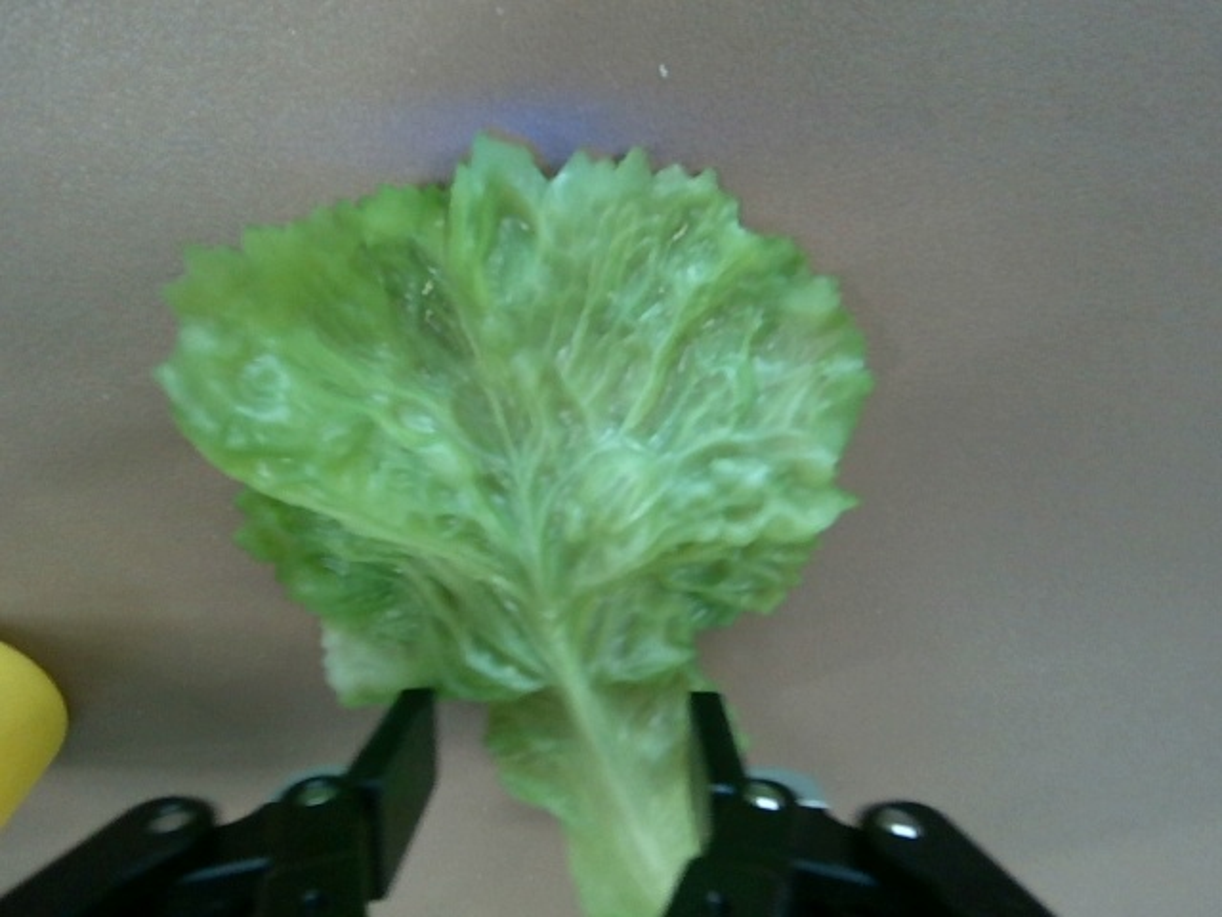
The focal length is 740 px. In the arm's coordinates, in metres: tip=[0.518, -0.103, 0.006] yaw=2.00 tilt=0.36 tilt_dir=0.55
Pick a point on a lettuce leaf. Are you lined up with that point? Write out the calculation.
Lettuce leaf: at (516, 459)
Spot straight below the gripper: (566, 730)
Offset right in the picture ≈ -0.005 m
Offset up in the picture ≈ 0.074 m
Picture right, in the arm's axes = (cos(yaw), sin(yaw)) = (cos(2.00), sin(2.00)) = (-0.416, 0.909)
Picture up, in the arm's axes = (-sin(yaw), cos(yaw)) = (-0.909, -0.416)
Move = offset right * picture right + offset up * picture up = -0.005 * (-0.416, 0.909) + 0.074 * (-0.909, -0.416) = (-0.065, -0.035) m
Goal = tip + move = (0.518, -0.103) + (-0.065, -0.035) = (0.453, -0.138) m
Distance to move = sqrt((-0.065)^2 + (-0.035)^2) = 0.074 m
Lined up (within 0.02 m)? 0.074 >= 0.02, so no
